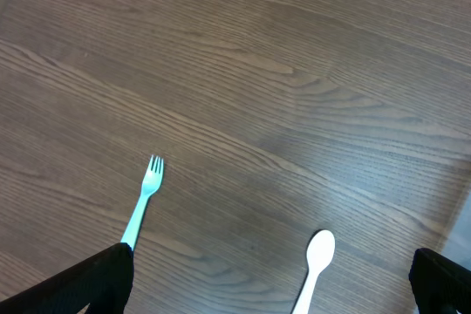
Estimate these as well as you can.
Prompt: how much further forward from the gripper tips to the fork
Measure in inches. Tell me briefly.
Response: 10.6 in in the pointing direction.

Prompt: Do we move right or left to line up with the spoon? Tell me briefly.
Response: Right for the spoon.

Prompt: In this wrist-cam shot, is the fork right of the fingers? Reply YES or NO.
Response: NO

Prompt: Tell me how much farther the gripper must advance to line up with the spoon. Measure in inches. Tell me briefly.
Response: I'd say 8.2 in.

